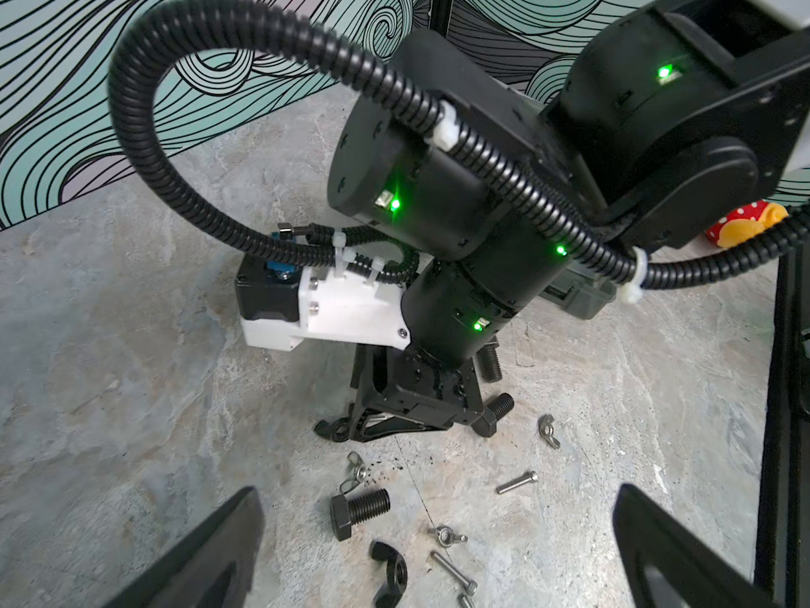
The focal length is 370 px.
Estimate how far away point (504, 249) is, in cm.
15.8
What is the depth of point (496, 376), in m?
0.34
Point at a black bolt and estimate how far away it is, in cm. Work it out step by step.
Position in the image: (350, 511)
Opposite edges: (332, 518), (386, 511)
Size in the image = √((386 − 332)² + (518 − 511)²) = 54 px
Real size ≈ 3.8 cm
Depth = focal length × real size ÷ size in the image = 370 × 3.8 ÷ 54 = 26.0 cm
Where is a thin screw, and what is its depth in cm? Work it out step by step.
Position in the image: (527, 478)
Opposite edges: (495, 490), (536, 475)
Size in the image = √((536 − 495)² + (490 − 475)²) = 44 px
Real size ≈ 3.6 cm
Depth = focal length × real size ÷ size in the image = 370 × 3.6 ÷ 44 = 30.3 cm
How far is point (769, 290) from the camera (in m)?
0.49
